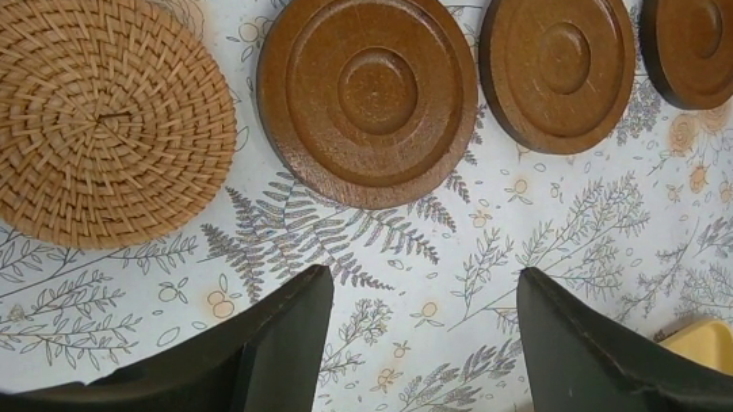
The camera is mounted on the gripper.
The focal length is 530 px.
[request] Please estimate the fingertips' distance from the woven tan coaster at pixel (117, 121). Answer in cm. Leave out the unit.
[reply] 13.9
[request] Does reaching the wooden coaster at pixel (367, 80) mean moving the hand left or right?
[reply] left
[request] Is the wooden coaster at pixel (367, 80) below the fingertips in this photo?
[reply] no
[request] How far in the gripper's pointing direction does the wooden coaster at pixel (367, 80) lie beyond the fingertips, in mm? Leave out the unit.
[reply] 124
